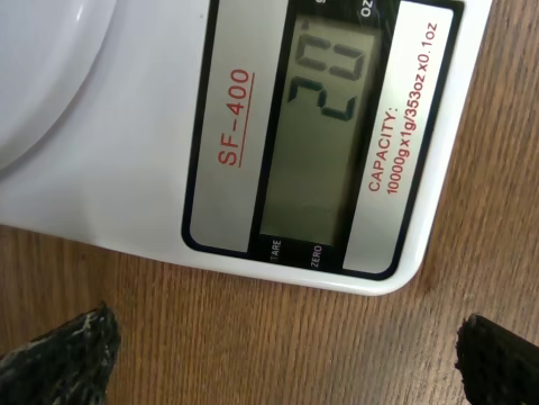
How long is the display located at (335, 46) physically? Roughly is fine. 5 cm.
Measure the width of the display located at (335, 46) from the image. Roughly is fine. 2 cm.
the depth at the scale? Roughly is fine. 9 cm.
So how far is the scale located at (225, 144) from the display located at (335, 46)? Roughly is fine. 3 cm.
